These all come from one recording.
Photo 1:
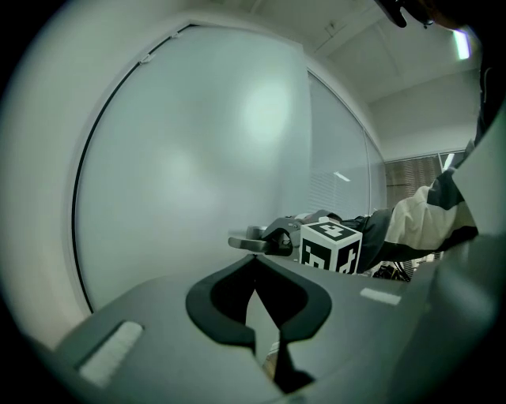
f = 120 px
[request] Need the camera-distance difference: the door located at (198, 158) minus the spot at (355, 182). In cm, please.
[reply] -44.5cm
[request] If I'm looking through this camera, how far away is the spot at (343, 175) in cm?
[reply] 74.2cm
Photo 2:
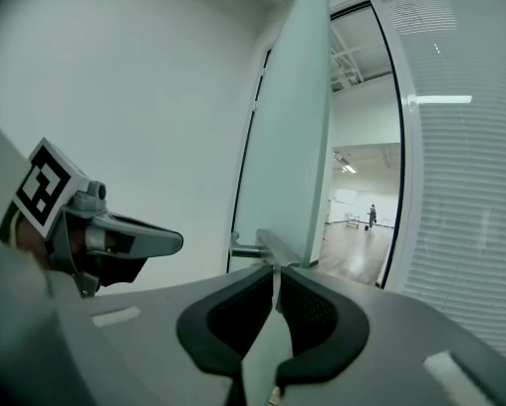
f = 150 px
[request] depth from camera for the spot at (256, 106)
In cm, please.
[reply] 92.4cm
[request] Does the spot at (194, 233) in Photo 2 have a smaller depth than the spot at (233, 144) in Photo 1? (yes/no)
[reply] no
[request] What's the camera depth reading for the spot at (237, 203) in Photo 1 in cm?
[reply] 44.1cm
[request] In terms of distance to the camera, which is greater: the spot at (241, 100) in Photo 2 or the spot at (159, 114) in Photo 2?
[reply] the spot at (241, 100) in Photo 2
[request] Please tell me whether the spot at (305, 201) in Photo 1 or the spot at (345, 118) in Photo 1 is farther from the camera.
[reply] the spot at (345, 118) in Photo 1
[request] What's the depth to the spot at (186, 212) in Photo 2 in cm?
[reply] 94.8cm
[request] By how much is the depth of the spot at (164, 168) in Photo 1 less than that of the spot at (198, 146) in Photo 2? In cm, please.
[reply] 59.8cm
